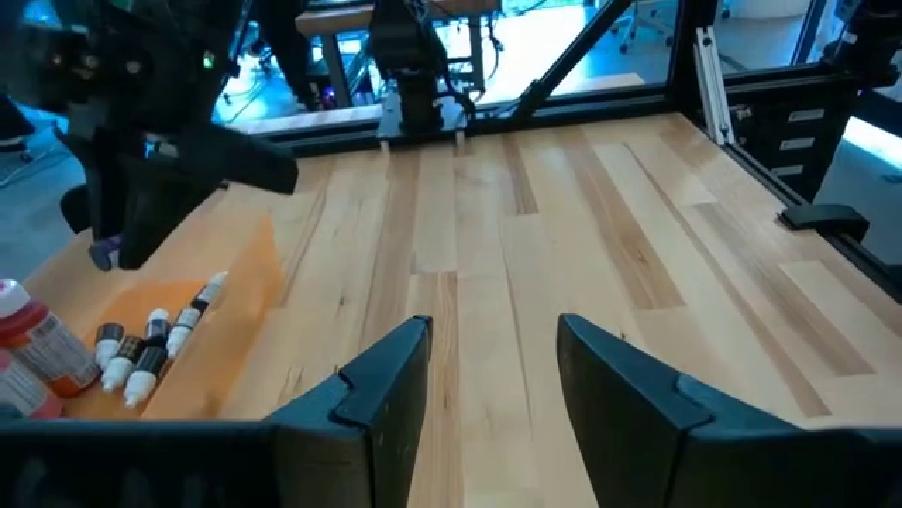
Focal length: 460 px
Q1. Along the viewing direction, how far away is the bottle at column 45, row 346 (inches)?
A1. 12.7

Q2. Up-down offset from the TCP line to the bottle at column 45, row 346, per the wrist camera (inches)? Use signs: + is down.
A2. 4.5

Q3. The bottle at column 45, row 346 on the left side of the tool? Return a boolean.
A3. True

